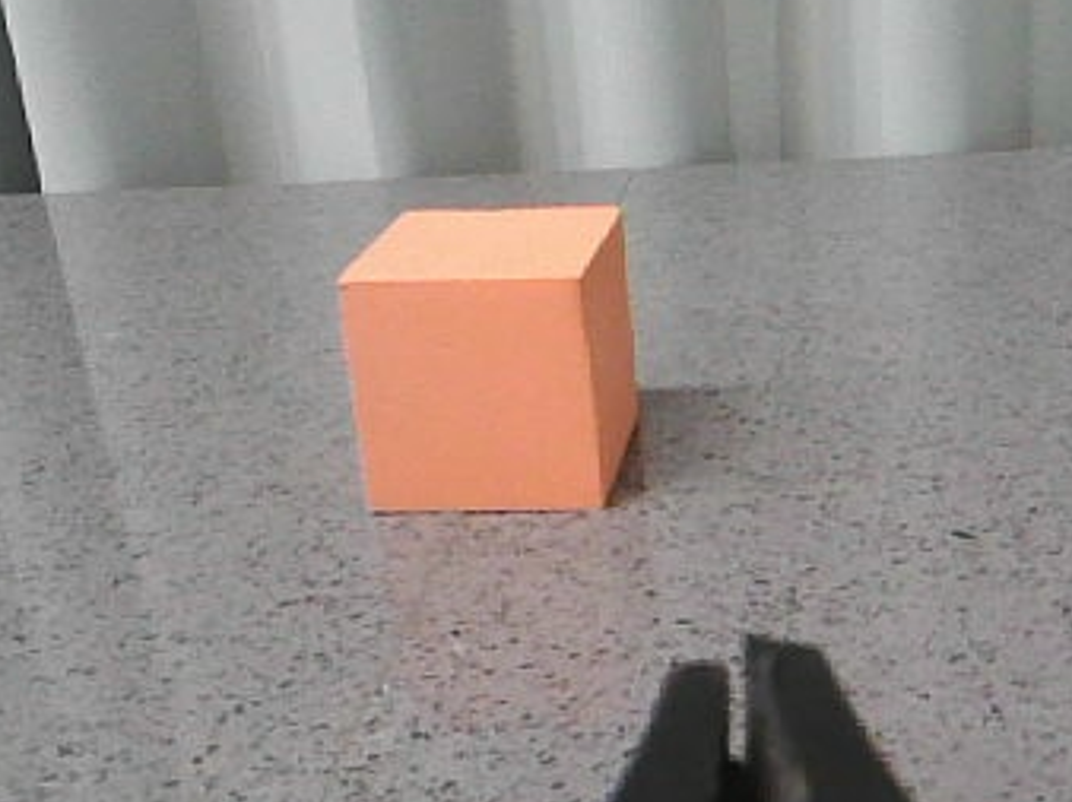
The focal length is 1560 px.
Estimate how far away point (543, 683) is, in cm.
31.4
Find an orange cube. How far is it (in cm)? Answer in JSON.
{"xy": [486, 318], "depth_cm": 37.3}
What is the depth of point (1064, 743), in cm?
28.4
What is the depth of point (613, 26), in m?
0.69
